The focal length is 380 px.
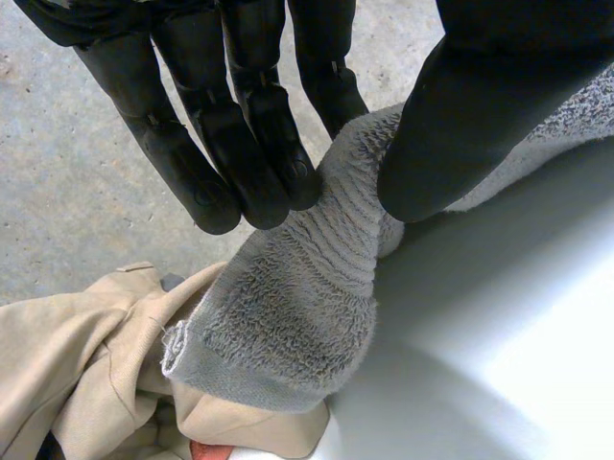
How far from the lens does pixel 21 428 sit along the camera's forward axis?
0.20 metres

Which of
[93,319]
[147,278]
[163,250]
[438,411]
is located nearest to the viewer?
[438,411]

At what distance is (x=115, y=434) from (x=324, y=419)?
12.3 cm

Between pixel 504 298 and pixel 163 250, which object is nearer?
pixel 504 298

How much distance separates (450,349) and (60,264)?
53.4 centimetres

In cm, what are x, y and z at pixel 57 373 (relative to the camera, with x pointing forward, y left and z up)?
(22.1, 14.8, -8.3)

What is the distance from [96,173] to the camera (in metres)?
0.53

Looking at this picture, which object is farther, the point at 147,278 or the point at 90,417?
the point at 147,278

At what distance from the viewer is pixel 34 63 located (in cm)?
48.7

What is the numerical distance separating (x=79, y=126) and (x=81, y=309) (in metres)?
0.35

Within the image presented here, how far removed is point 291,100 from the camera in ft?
2.05

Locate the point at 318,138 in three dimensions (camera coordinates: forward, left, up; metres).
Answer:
(0.651, -0.019, 0.164)

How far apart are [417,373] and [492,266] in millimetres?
86

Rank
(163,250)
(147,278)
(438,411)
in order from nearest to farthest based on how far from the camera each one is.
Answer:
(438,411) < (147,278) < (163,250)

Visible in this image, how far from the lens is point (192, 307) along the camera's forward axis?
0.945 ft

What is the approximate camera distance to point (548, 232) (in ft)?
0.79

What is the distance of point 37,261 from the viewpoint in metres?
0.52

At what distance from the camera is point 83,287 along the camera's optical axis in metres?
0.55

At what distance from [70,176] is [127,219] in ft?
0.31

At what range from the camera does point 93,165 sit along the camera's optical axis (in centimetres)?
52.9

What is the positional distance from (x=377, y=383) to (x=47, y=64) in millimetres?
564

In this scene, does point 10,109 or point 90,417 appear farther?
point 10,109

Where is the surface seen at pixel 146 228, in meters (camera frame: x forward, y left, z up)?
(0.566, 0.244, 0.007)
